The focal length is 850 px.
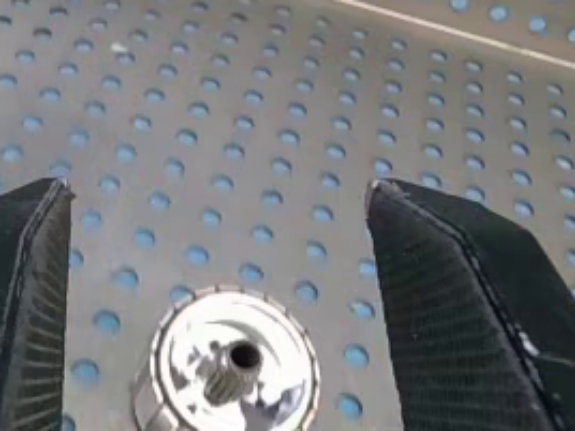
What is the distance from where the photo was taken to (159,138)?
0.250 m

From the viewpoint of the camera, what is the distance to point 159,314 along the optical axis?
0.688 feet

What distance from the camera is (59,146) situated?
0.237 m

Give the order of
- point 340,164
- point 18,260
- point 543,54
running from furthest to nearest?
point 543,54 > point 340,164 > point 18,260

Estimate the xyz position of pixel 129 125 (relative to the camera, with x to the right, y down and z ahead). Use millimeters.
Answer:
(-47, -27, 250)

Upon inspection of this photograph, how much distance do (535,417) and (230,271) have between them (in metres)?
0.158

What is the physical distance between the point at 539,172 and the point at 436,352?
212mm

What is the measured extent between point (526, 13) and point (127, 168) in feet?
0.595

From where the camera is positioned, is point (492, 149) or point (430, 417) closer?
point (430, 417)

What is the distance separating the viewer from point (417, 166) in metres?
0.274

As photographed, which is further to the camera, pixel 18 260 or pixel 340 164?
pixel 340 164

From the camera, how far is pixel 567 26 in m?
0.343

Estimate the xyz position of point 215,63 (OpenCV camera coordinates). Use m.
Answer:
(-0.024, -0.051, 0.284)

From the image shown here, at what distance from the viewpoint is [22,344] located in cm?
6.9

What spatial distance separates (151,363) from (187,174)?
0.248ft

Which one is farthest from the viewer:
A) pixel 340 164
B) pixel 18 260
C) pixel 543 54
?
pixel 543 54

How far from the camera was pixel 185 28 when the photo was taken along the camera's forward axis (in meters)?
0.291

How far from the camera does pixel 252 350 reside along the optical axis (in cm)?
18.2

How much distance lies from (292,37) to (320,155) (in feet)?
0.205

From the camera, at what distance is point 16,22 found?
0.269 meters

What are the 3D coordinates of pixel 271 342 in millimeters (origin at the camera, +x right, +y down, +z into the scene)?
(-4, 27, 188)
